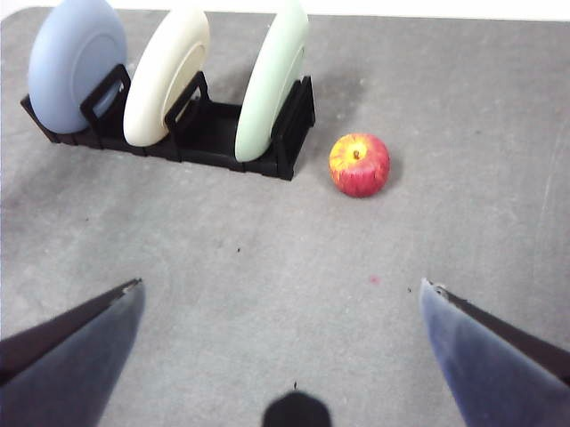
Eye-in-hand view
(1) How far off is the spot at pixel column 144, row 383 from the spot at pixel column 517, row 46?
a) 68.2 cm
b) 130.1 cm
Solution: a
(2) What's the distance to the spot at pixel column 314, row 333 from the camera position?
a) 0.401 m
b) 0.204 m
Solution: a
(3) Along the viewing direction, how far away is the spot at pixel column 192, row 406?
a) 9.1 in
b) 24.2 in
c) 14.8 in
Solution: c
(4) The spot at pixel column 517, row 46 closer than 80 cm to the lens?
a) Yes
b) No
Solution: a
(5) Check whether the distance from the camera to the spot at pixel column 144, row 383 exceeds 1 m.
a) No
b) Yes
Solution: a
